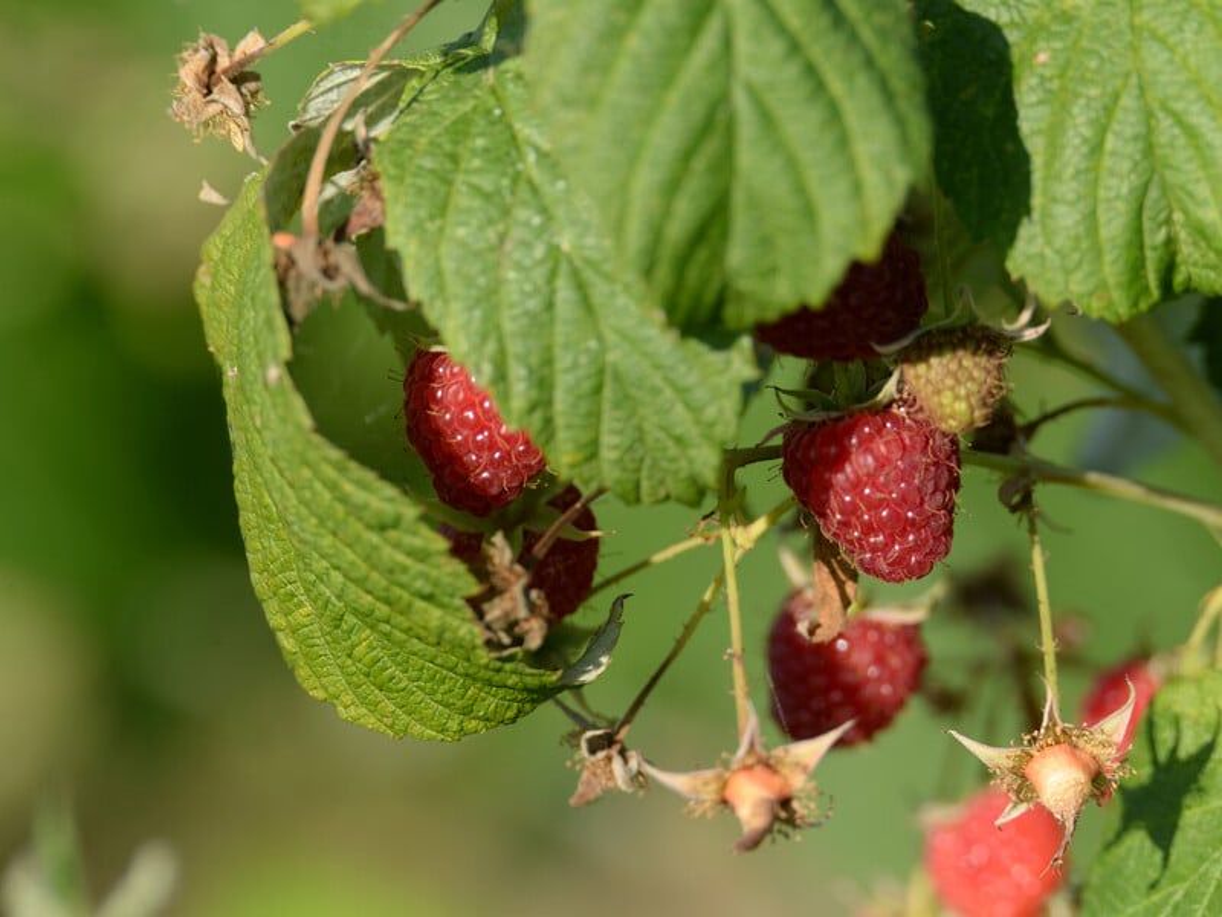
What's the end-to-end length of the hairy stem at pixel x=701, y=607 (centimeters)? 3.1 centimeters end to end.
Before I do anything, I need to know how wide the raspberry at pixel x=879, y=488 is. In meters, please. Close to 0.020 meters.
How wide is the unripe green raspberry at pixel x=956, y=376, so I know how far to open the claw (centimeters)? Maybe 1.1 centimeters.
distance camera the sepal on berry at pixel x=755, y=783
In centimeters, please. Around 22.8 centimeters.
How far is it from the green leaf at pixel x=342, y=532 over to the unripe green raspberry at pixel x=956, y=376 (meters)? Approximately 0.061 meters.
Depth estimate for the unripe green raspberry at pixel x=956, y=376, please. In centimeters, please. I'd say 22.1 centimeters.
